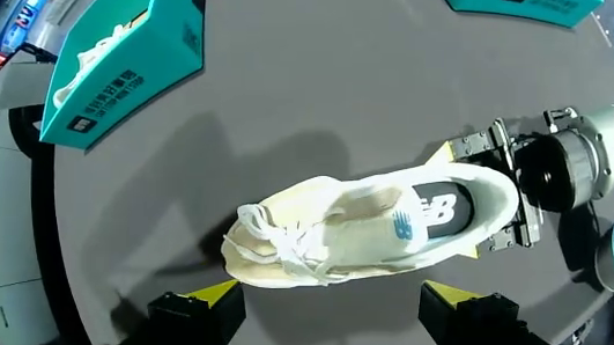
grip width for the shoe: 77 millimeters
the shoe camera depth: 185 millimeters
